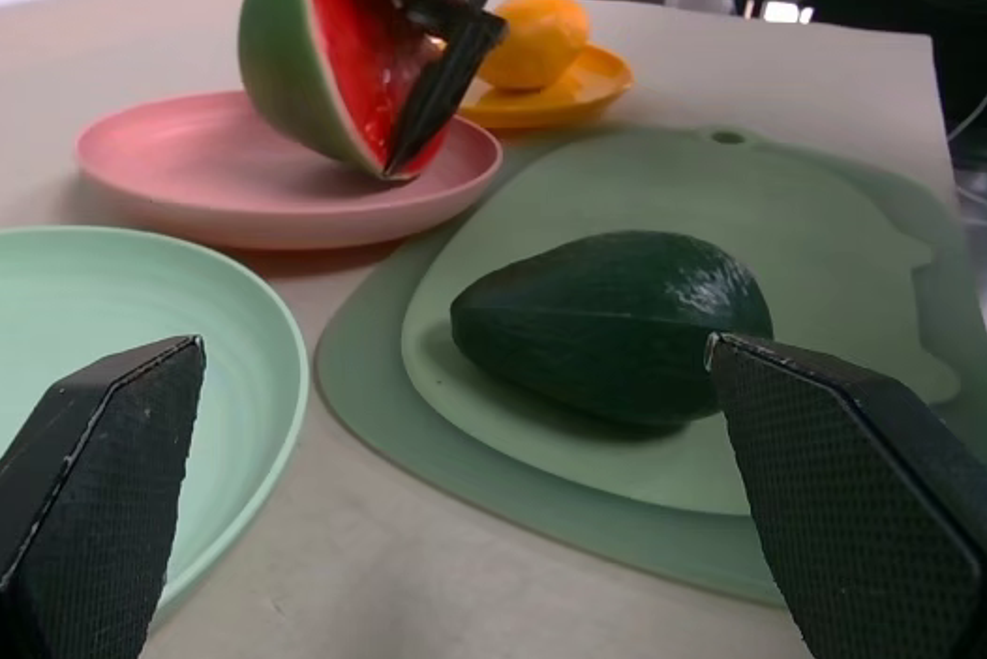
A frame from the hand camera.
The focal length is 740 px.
distance the avocado @ x=601, y=321 and the red watermelon wedge @ x=334, y=57
Answer:
0.152 m
Set the gripper width for the avocado: how wide is it?
Answer:
My estimate is 0.052 m.
What's the real length of the avocado, longest dimension?
Answer:
close to 0.087 m
What depth would a depth sensor at the camera report for the avocado?
Answer:
It's roughly 0.191 m from the lens.
